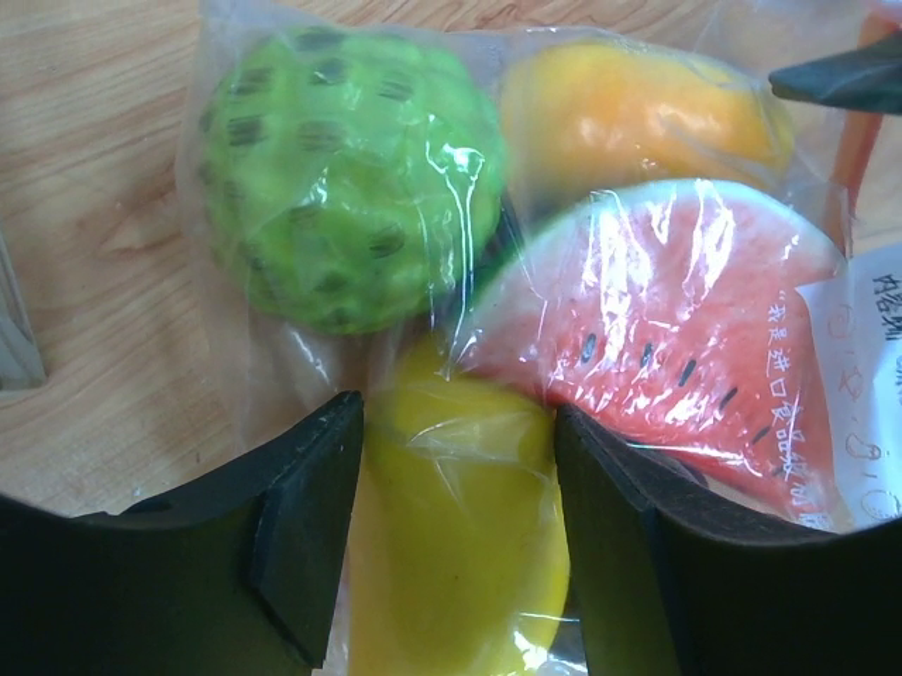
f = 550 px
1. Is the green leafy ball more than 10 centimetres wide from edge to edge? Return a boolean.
false
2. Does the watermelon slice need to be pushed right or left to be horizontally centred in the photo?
left
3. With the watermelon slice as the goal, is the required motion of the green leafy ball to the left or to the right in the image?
right
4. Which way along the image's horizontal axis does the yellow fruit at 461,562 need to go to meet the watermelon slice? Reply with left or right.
right
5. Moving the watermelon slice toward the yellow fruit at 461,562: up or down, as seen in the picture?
down
